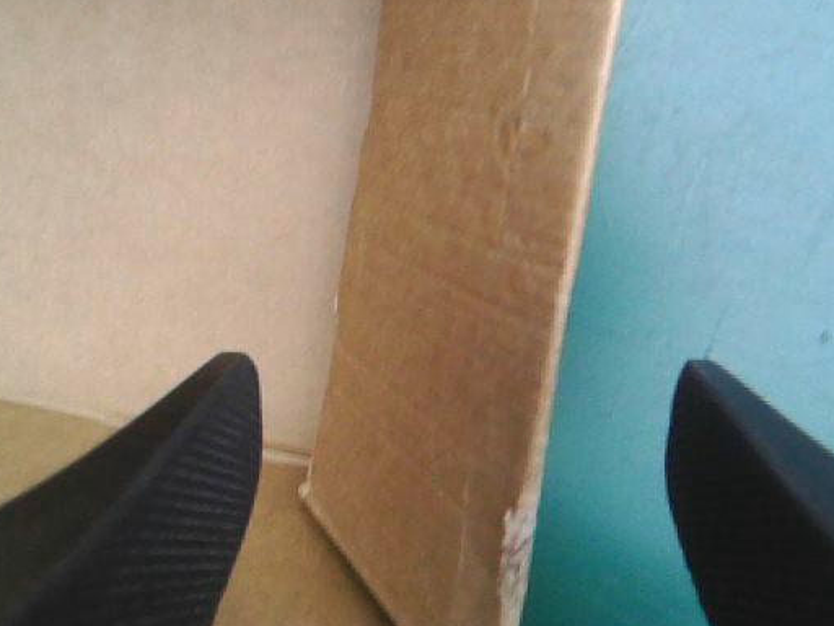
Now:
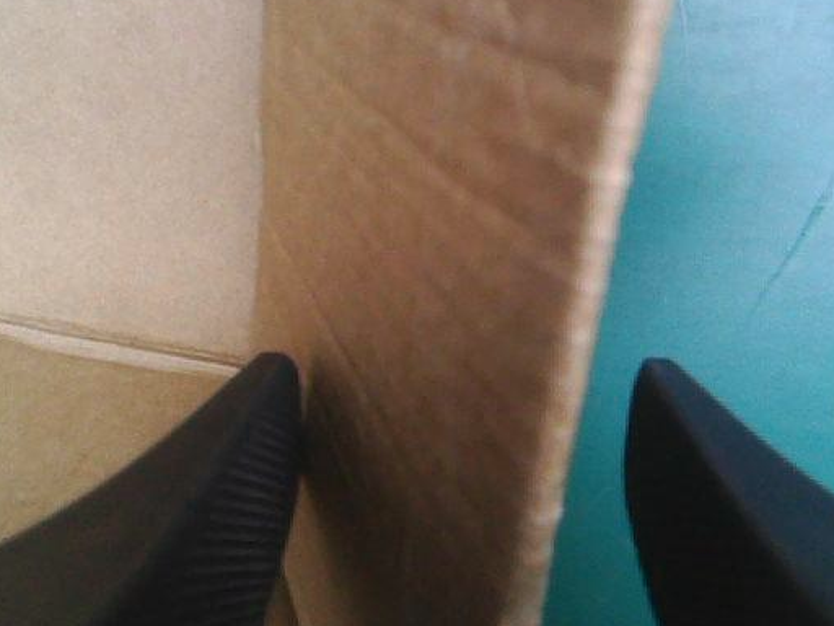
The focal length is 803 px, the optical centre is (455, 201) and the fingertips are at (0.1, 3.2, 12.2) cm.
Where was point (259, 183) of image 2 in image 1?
[336, 331]
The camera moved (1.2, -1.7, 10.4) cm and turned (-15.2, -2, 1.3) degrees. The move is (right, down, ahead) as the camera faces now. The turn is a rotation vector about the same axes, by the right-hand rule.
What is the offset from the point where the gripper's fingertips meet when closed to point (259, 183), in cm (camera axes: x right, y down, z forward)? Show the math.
In image 1: (336, 331)
Lens distortion: small
Corrected for the turn = (336, 331) rotated by (15.2, 2, -1.3) degrees = (366, 119)
Shift in x = 366 - 259 = 107 px
Pixels from centre = 366 - 455 = -89 px
Depth = (focal length × move right - pixels from centre × move ahead) / shift = (803 × 1.2 - (-89) × 10.4) / 107 = (963.6 - (-925.6)) / 107 = 1889.2 / 107 = 17.7 cm
Right of the camera = (x - centre x) × depth / focal length = (259 - 455) × 17.7 / 803 = -4.3 cm
Down from the camera = (y - centre y) × depth / focal length = (183 - 201) × 17.7 / 803 = -0.4 cm
Offset = (right, down, depth) - fingertips = (-4.3, -0.4, 17.7) - (0.1, 3.2, 12.2) = (-4.4, -3.6, 5.5) cm
Between the fingers? no
